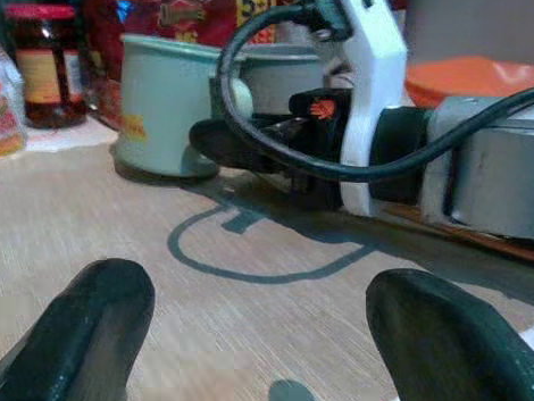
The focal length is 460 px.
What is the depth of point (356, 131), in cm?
20.8
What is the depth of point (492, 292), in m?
0.203
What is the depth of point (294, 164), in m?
0.161
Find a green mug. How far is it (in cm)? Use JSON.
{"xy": [166, 72], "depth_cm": 27.5}
